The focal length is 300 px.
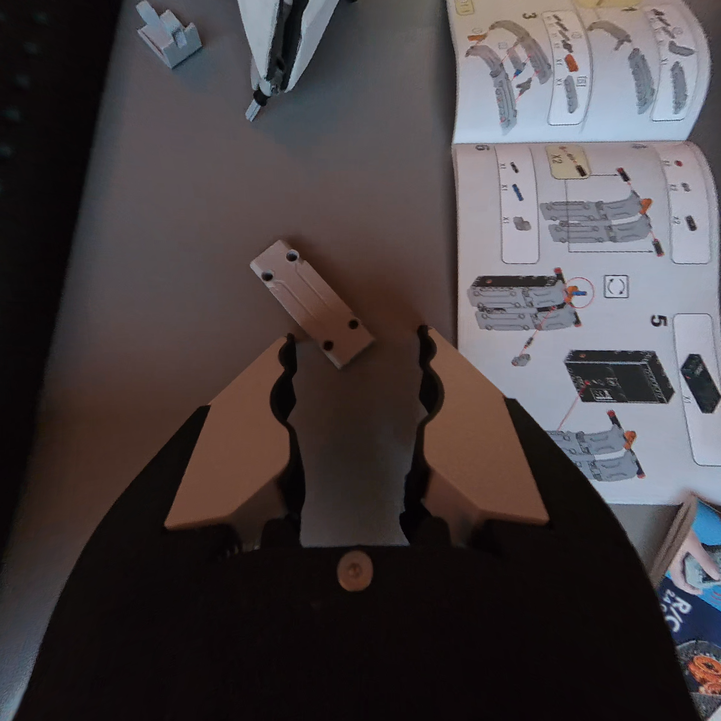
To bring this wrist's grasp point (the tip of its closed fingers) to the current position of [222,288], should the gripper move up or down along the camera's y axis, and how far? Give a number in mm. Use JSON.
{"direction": "up", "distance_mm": 25}

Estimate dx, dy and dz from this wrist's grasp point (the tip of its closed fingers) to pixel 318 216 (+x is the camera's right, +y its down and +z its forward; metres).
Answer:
(-0.021, -0.066, 0.013)

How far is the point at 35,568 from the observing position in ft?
0.461

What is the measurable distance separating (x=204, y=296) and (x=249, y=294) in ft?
0.081

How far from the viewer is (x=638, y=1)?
16.7 cm

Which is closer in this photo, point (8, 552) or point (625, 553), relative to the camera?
point (625, 553)

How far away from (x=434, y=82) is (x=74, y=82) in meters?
0.205

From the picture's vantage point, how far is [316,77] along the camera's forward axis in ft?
0.594

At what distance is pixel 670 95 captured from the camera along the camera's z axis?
154 millimetres

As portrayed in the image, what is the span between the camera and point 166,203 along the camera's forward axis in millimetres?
171

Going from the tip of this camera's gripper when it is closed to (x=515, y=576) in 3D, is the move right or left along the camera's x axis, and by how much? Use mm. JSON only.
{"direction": "right", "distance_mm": 27}

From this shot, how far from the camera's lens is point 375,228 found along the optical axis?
16.4 centimetres

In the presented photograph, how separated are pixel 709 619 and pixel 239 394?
0.676 feet

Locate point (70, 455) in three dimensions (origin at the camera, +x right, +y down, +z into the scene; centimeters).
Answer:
(-14.3, 4.7, 14.9)

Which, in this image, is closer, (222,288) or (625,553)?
(625,553)

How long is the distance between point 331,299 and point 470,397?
0.086 m

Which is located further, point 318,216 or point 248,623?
point 318,216

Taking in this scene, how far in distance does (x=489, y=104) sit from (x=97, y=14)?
0.237 m

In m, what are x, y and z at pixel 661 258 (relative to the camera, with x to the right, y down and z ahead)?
(0.147, -0.050, 0.148)

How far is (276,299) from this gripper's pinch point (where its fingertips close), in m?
0.047

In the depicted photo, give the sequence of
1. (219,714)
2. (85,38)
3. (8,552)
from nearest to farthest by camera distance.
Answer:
1. (219,714)
2. (8,552)
3. (85,38)

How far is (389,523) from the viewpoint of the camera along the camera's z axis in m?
0.139

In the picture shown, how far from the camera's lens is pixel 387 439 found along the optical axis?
14.5 cm

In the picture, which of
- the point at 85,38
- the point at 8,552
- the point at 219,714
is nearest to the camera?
the point at 219,714

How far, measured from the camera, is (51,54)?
16.7 centimetres

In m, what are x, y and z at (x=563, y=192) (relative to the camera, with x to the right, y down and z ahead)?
(0.103, -0.085, 0.154)

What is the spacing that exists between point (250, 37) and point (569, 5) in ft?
0.581
